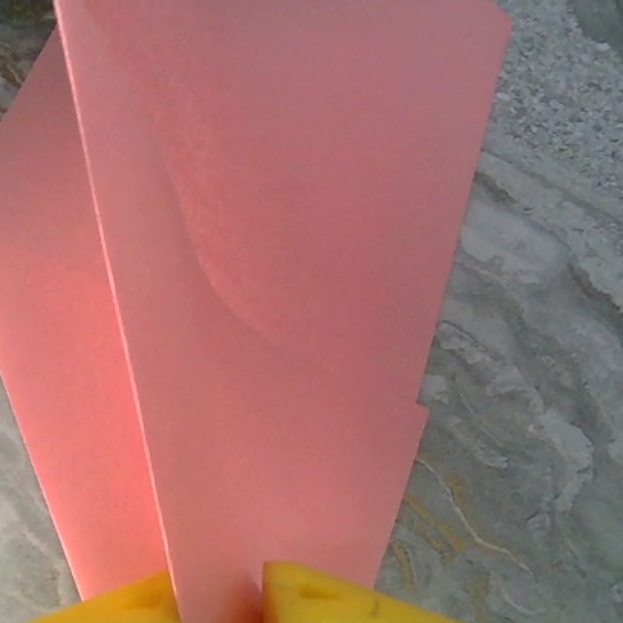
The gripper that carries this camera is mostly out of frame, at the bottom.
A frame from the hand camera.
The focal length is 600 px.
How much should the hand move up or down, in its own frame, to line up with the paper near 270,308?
3.2 cm up
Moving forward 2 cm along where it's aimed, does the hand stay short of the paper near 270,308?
Yes
